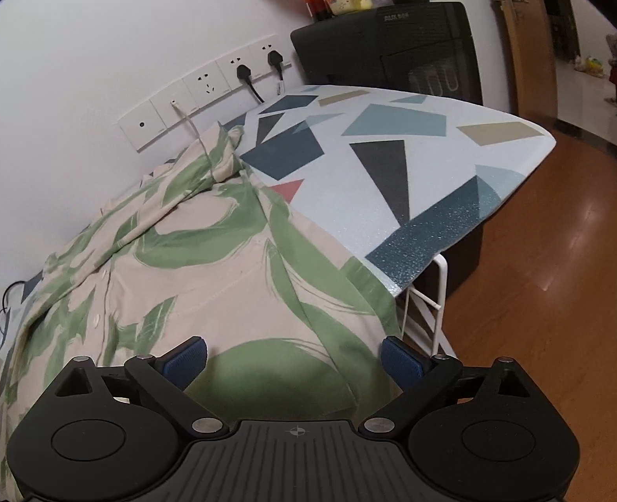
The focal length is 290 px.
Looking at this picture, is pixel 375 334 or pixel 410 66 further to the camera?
pixel 410 66

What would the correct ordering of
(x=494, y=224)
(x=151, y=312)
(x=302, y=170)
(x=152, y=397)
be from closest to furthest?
(x=152, y=397) → (x=151, y=312) → (x=302, y=170) → (x=494, y=224)

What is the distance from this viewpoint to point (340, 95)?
480 mm

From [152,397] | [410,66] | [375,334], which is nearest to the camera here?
[152,397]

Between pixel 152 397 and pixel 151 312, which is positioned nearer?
pixel 152 397

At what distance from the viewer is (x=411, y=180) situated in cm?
22.6

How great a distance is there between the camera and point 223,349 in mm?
160

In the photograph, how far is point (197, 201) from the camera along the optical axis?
31.2cm

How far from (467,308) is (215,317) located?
1.00 metres

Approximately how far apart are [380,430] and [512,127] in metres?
0.32

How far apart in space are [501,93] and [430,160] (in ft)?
4.32

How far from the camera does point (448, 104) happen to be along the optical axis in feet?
1.03

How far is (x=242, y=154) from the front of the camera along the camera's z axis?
414mm

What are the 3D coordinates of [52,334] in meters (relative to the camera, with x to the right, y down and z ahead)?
(-0.314, 0.096, 0.246)

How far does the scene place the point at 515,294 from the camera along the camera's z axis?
89.2 centimetres

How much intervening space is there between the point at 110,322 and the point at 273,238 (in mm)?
164

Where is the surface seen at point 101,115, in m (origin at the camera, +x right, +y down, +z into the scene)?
(-0.457, -0.318, 0.487)

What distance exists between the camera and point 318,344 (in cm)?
15.0

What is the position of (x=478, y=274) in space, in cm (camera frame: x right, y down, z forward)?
(66.8, 8.0, 101.1)

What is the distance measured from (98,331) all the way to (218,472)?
24.1cm

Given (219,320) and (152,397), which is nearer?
(152,397)

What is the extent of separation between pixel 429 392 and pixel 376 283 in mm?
98

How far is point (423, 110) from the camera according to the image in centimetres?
32.3
